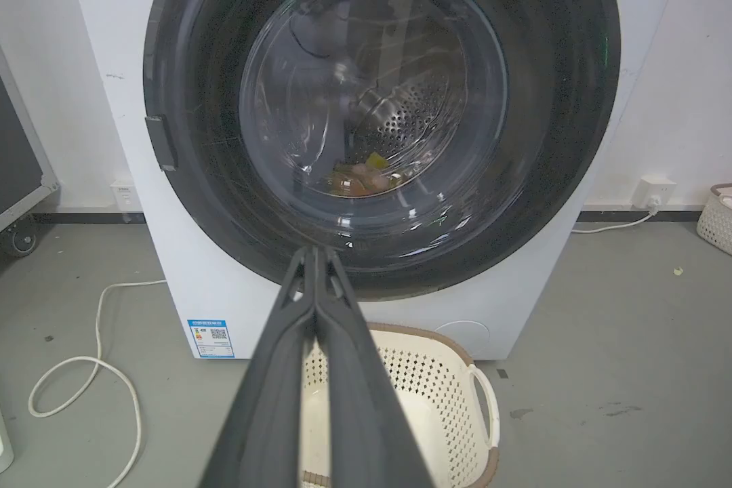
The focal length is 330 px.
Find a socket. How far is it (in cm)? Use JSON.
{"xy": [655, 185], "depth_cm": 98.0}
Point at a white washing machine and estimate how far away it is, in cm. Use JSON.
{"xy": [378, 129], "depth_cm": 43.6}
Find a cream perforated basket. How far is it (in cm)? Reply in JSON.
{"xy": [435, 375], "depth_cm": 56.4}
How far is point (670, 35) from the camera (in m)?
0.776
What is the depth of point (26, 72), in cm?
87.7
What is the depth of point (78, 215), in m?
1.142
